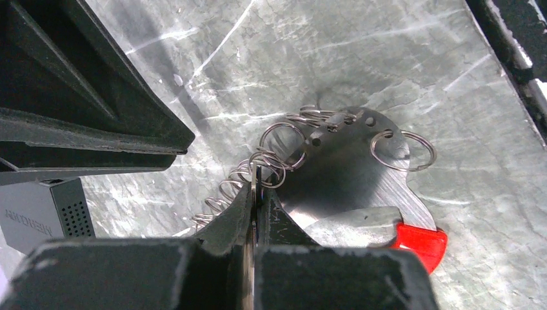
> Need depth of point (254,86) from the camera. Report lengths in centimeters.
14.5
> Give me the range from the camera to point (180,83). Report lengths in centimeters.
16.8
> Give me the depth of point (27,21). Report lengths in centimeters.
9.2
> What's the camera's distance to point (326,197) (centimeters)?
14.0
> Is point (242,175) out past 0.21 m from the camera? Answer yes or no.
No.
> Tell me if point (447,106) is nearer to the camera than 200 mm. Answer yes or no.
Yes.
